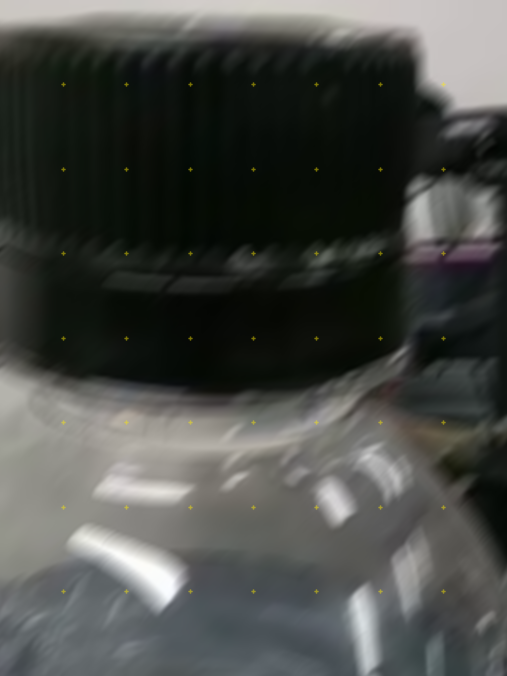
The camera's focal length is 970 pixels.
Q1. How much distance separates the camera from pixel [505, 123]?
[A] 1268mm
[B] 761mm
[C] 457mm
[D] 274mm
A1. B

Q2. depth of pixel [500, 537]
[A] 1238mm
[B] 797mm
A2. B

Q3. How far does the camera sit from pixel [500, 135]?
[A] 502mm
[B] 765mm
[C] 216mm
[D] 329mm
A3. B

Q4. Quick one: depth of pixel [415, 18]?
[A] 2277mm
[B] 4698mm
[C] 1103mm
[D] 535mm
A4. A

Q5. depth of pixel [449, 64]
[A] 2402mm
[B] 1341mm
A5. A

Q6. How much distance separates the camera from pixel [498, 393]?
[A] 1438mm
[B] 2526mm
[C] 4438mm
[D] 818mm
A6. D

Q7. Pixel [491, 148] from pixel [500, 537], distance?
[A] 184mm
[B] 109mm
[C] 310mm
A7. C

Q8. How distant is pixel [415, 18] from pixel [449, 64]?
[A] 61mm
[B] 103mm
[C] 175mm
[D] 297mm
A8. C

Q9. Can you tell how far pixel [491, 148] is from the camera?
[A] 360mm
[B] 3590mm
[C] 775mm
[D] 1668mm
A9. C

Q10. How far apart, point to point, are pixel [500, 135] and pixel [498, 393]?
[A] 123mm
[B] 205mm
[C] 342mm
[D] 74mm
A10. B

